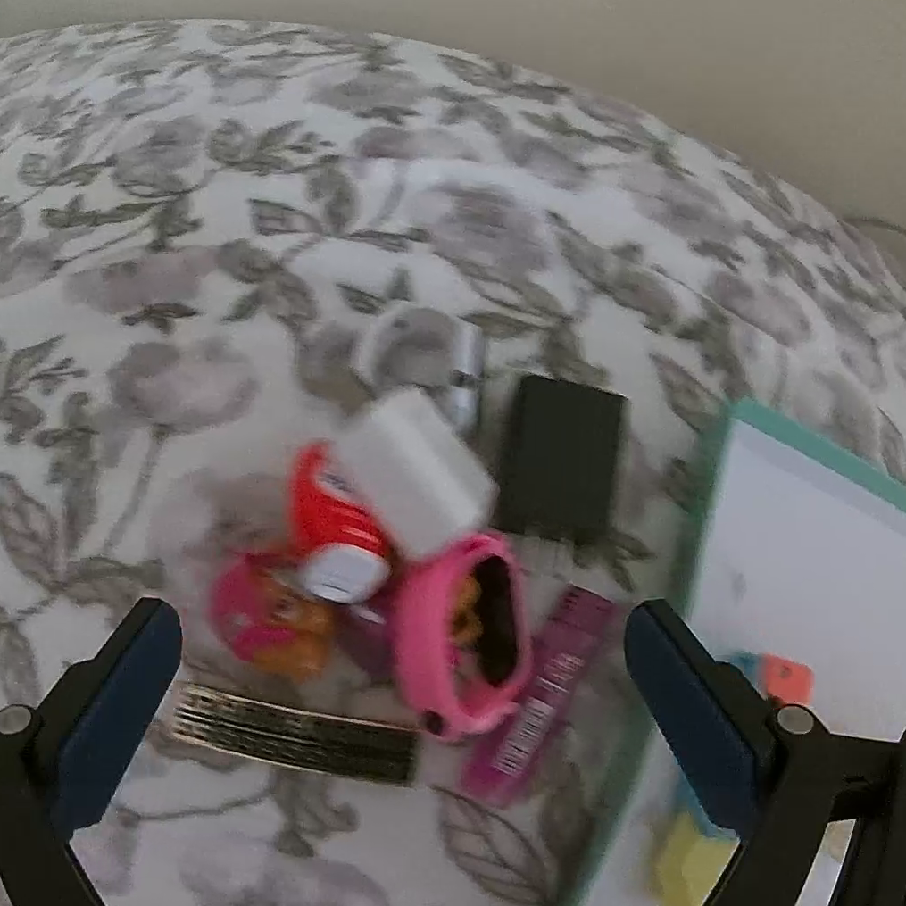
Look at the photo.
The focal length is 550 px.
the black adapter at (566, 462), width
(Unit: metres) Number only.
0.043
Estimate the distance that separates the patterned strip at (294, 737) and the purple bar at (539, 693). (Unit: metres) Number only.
0.081
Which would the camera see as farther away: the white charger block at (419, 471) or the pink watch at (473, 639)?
pink watch
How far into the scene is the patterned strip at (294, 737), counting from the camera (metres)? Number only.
0.157
